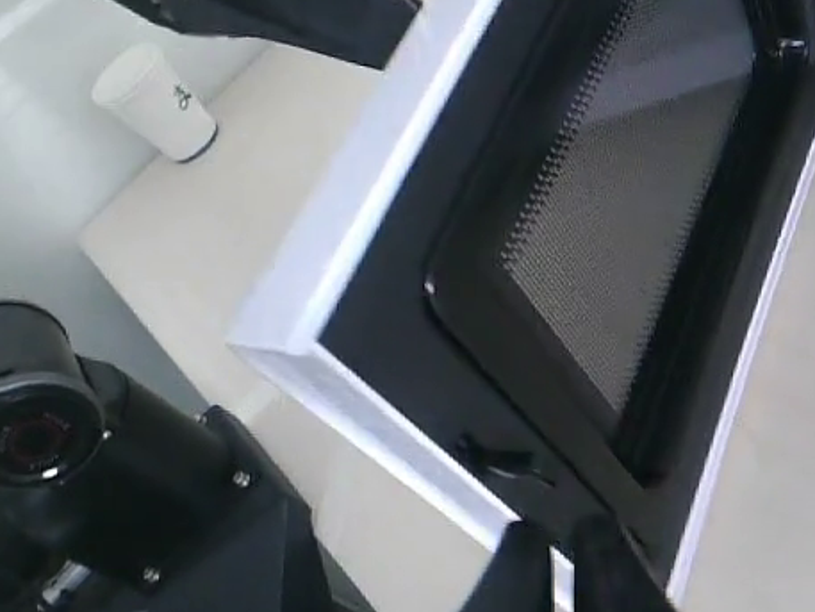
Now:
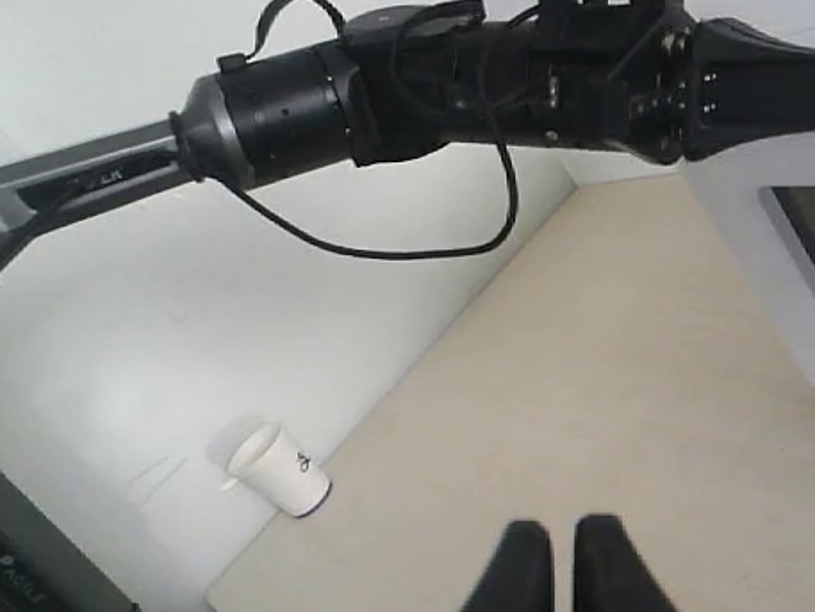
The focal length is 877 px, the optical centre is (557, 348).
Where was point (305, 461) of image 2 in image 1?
[185, 97]
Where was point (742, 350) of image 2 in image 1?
hidden
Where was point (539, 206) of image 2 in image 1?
out of view
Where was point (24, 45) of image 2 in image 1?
out of view
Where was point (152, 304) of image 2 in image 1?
out of view
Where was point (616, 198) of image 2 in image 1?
out of view
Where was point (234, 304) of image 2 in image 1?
out of view
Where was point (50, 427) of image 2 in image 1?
out of view
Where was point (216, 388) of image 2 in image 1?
out of view
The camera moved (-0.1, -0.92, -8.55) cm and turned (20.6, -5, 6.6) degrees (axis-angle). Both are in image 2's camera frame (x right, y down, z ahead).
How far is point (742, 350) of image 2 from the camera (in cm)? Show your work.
Match in image 1: hidden, so can't triangulate
Depth ≈ 74.5 cm
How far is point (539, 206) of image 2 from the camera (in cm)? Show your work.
Match in image 1: out of view, so can't triangulate
Depth ≈ 123.9 cm
